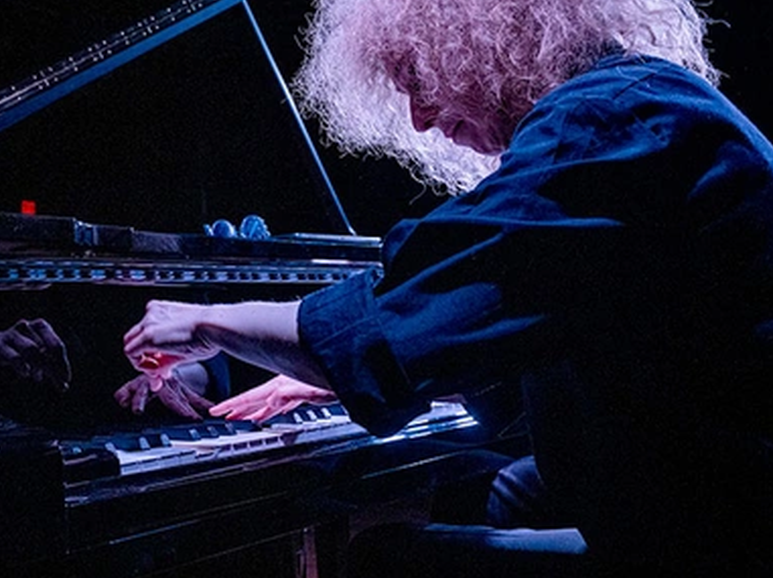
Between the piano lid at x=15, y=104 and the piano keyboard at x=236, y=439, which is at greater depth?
Probably the piano lid.

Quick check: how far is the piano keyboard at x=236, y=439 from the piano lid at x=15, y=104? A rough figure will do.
Roughly 0.89 metres.

